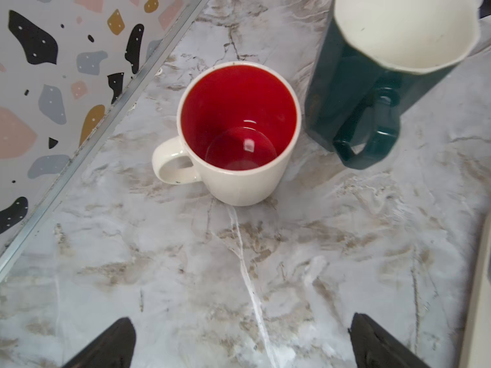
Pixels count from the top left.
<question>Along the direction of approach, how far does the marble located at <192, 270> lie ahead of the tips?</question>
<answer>About 3.6 inches.</answer>
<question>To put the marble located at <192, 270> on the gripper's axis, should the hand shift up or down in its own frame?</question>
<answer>Down.</answer>
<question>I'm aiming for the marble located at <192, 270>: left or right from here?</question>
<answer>Left.</answer>
